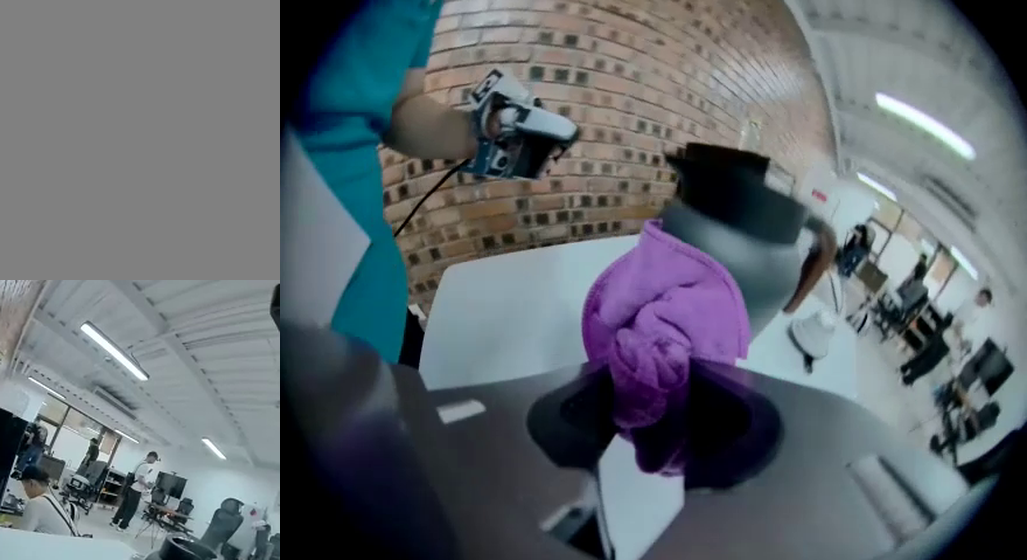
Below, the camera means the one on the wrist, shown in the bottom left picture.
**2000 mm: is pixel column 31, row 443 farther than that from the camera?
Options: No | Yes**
Yes

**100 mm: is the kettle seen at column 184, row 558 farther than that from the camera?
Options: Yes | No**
Yes

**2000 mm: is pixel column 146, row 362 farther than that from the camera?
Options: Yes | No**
Yes

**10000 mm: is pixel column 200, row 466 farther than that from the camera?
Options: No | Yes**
No

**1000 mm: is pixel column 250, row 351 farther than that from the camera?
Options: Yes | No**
Yes

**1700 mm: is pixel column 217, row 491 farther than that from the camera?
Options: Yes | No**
Yes

